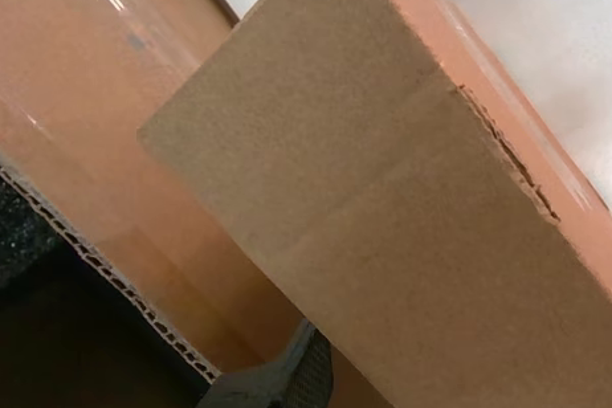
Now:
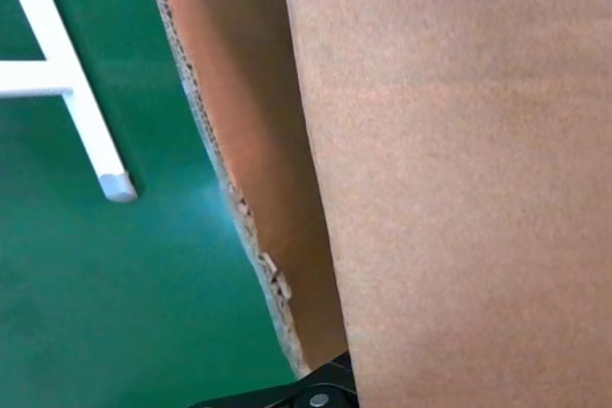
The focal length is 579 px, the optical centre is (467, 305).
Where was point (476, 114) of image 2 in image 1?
moved
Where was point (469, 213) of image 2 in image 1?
moved
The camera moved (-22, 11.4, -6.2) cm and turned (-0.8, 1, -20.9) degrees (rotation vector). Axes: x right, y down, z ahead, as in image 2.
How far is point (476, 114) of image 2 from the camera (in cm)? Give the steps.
Match in image 1: it moved, so can't triangulate
Estimated depth ~ 9.7 cm
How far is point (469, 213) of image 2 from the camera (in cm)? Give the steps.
Match in image 1: it moved, so can't triangulate
Estimated depth ~ 10.3 cm
